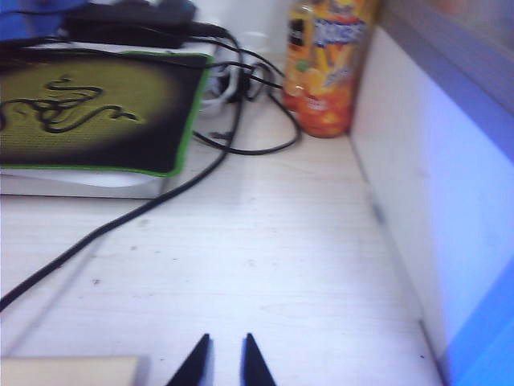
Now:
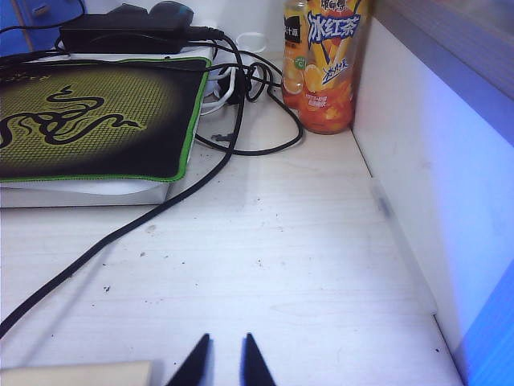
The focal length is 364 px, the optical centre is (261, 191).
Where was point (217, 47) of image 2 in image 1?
[218, 45]
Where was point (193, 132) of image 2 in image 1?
[191, 128]
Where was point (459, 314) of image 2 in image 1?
[447, 323]
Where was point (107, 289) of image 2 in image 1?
[95, 281]
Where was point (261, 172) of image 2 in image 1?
[257, 172]
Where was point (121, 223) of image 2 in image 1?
[113, 217]
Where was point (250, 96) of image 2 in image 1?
[249, 95]
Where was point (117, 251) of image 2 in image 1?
[108, 244]
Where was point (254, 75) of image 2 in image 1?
[254, 74]
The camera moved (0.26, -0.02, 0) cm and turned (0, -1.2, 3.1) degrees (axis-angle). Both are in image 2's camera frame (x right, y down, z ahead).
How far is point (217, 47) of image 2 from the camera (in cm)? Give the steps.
In image 1: (218, 45)
Lens distortion: small
Without the rotation = (218, 45) rotated by (0, 1.2, -3.1) degrees = (218, 48)
Disparity in x = 218 - 217 = 1 px, too small to triangulate
Estimated depth ≈ 51.2 cm
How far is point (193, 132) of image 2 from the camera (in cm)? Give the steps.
In image 1: (191, 128)
Lens distortion: small
Without the rotation = (191, 128) rotated by (0, 1.2, -3.1) degrees = (196, 132)
Disparity in x = 196 - 193 = 3 px, too small to triangulate
Estimated depth ≈ 31.9 cm
